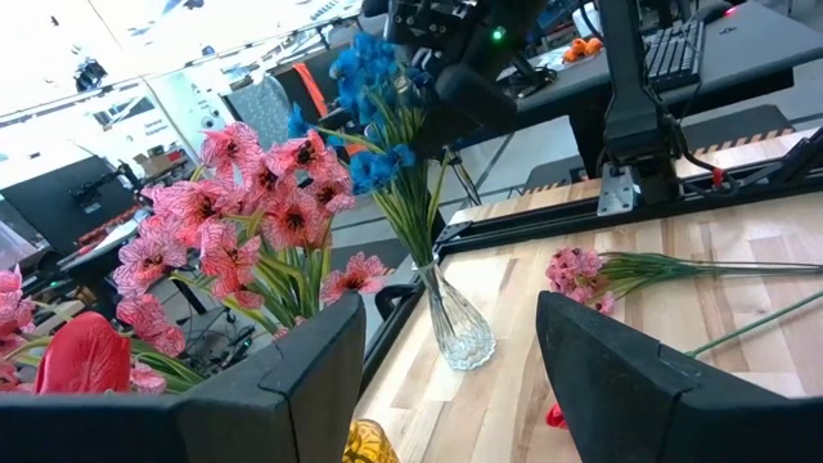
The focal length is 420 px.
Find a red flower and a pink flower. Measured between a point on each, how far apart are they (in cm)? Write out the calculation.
Red flower: pixel (86, 358), depth ≈ 16.5 cm
Pink flower: pixel (364, 277), depth ≈ 21.0 cm
Gap across the image ≈ 11.0 cm
Depth gap = 21.0 - 16.5 = 4.5 cm
Total distance = √(gap across the image² + depth gap²) = √(11.0² + 4.5²) = 11.9 cm
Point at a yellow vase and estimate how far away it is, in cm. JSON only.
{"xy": [369, 443], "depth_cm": 36.8}
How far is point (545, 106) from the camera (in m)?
0.903
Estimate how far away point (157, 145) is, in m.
5.023
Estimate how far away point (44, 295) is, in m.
2.401
